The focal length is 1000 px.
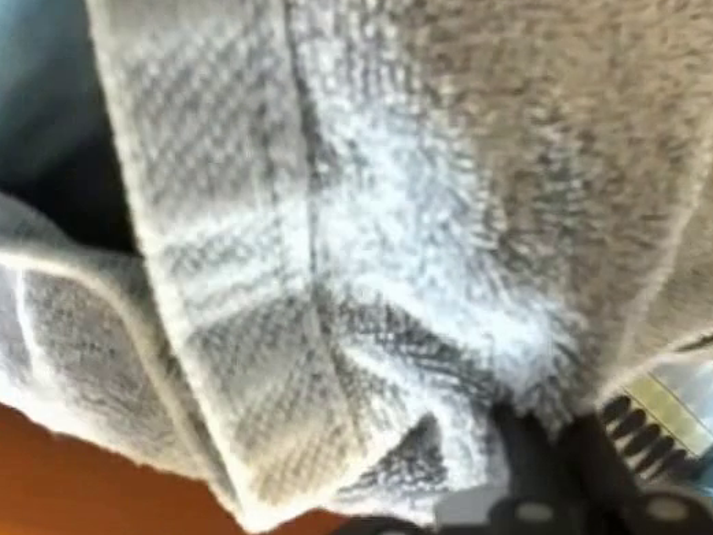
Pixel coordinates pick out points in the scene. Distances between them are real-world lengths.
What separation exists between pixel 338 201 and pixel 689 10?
6.1 cm

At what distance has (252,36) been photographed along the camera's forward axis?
0.149 m

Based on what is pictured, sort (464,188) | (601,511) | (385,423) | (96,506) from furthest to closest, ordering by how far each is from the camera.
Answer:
(96,506) > (385,423) > (464,188) > (601,511)

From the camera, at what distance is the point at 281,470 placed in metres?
0.188

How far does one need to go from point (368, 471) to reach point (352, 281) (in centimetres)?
4.5

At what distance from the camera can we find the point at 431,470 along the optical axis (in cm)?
18.8

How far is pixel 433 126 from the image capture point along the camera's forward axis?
150 mm

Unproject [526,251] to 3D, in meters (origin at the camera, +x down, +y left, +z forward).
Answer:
(-0.002, -0.026, 0.155)

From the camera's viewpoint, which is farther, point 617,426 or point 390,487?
point 617,426

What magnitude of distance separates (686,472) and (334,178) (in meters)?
0.695

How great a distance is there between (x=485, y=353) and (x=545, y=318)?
0.012 m

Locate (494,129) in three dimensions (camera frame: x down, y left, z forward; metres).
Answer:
(-0.020, -0.021, 0.151)

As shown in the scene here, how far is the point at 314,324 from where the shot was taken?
0.566ft

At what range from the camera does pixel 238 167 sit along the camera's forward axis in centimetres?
15.8

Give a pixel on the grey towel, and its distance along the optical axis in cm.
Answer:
(472, 115), 15.0 cm

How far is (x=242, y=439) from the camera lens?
182mm

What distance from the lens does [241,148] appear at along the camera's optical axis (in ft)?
0.514

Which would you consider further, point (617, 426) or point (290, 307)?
point (617, 426)
